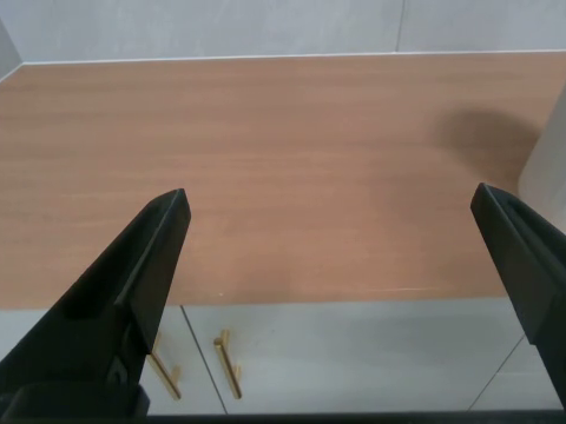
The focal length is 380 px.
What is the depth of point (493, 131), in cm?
55.7
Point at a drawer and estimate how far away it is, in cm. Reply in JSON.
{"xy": [359, 357], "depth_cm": 45.0}
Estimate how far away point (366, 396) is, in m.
0.559
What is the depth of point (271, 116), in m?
0.597
